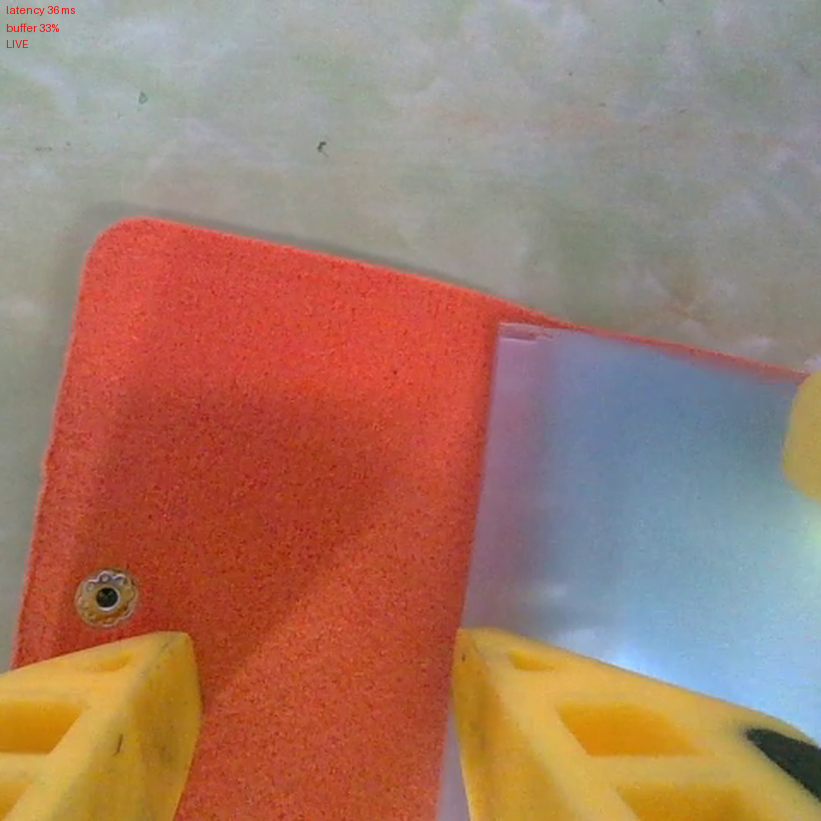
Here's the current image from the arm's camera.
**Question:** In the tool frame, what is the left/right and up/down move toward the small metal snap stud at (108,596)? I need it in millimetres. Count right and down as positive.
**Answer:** [-28, -7]

